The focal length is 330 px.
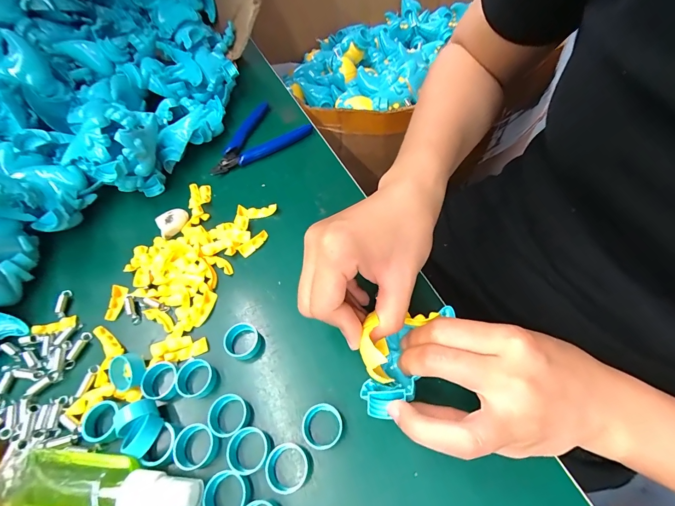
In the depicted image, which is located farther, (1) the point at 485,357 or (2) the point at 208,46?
(2) the point at 208,46

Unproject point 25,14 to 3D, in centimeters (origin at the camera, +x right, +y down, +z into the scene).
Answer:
(-37.0, -28.2, 38.6)

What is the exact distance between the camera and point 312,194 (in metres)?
0.324

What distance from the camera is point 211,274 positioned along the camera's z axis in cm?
28.2

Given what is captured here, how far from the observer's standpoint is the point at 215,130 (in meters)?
0.378

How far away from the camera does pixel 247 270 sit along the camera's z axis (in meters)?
0.287

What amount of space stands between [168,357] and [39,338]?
11.4cm

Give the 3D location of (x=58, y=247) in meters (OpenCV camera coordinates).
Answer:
(-0.282, -0.005, 0.330)

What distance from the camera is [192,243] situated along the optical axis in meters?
0.302

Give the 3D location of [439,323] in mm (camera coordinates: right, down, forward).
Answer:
(60, 42, 192)

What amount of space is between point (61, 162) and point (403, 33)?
2.270 feet

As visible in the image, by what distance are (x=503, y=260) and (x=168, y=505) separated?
0.353 metres

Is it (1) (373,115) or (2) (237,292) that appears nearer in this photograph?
(2) (237,292)

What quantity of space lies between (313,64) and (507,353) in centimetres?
65.2

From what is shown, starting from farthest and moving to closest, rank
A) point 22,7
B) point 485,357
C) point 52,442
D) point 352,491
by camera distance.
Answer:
point 22,7, point 52,442, point 352,491, point 485,357

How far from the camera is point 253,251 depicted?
295 millimetres

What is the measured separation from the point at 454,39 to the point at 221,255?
0.300 meters

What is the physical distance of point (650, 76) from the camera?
0.184 meters

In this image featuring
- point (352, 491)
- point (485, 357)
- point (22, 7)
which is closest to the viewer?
point (485, 357)

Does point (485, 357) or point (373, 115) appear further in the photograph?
point (373, 115)

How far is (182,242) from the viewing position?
11.76 inches

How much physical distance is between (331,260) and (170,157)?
259 mm

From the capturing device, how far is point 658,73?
0.592 ft
